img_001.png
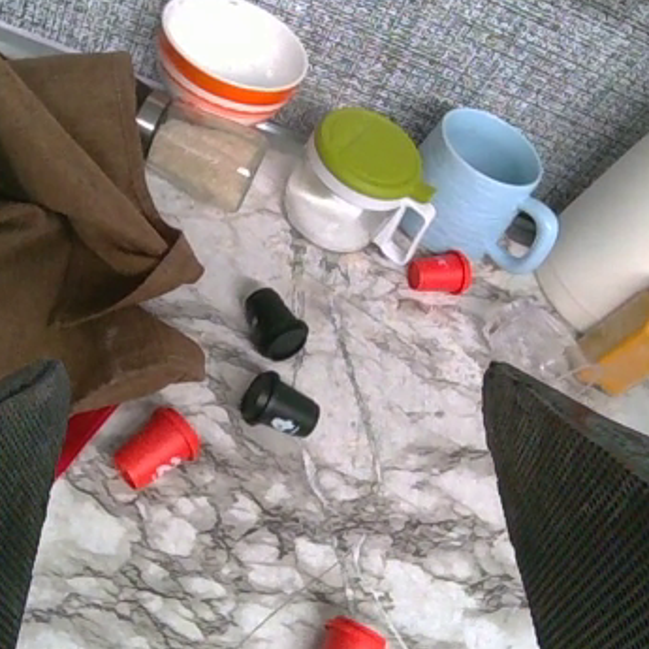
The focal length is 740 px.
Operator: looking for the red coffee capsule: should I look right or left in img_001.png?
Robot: Left
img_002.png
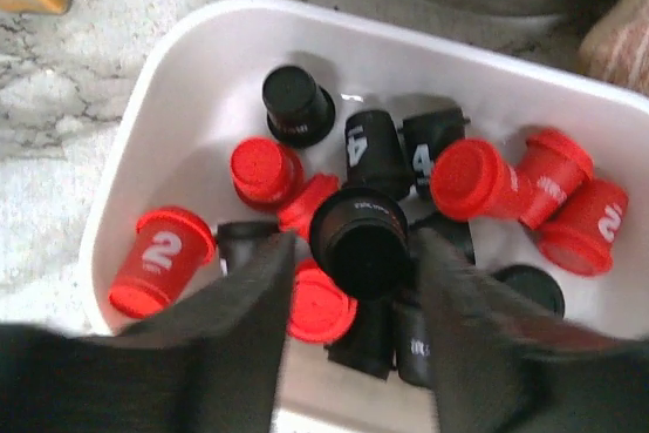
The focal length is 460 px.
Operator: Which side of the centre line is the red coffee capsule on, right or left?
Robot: Left
